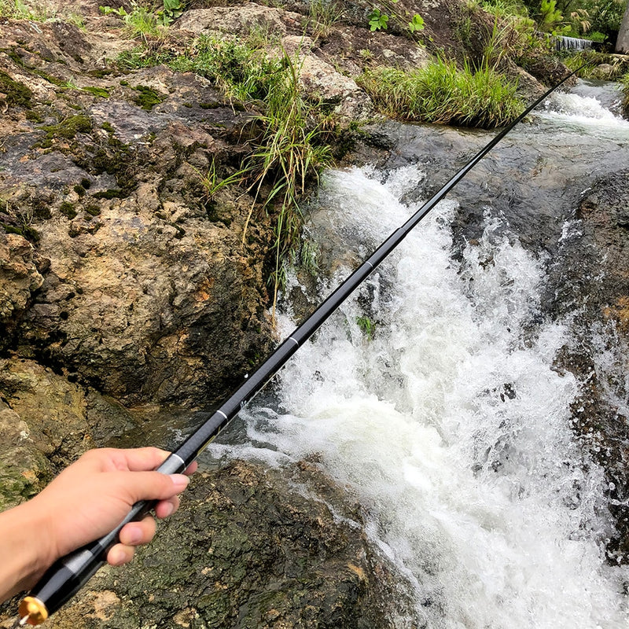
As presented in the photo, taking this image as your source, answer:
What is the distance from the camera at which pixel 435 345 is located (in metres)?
3.76

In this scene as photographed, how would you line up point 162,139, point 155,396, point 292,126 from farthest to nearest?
point 292,126 > point 162,139 > point 155,396

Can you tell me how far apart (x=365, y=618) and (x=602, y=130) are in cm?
687

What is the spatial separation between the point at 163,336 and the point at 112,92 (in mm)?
2346

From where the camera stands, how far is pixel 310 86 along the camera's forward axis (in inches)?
233

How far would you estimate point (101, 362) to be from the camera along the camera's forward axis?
2637 mm

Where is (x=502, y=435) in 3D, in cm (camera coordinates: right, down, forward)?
(133, 86, 314)

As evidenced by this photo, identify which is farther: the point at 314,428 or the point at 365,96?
the point at 365,96

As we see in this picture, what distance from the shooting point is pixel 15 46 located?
3.74 meters

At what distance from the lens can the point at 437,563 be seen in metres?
2.31

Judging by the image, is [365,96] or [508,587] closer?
[508,587]

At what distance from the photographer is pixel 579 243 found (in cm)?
381

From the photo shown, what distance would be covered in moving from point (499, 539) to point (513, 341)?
158 centimetres

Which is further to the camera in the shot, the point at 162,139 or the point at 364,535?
the point at 162,139

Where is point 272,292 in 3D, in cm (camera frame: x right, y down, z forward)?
(-35, -18, 371)

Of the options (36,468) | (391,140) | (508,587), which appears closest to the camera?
(36,468)

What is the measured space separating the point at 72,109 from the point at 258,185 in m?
1.51

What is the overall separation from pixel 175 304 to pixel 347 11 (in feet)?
23.9

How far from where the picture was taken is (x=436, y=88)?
19.9 ft

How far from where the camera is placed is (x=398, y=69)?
6980 mm

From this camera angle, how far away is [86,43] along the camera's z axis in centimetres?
479

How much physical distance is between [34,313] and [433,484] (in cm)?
260

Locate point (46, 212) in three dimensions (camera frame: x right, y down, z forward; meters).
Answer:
(-1.67, -0.63, 2.77)
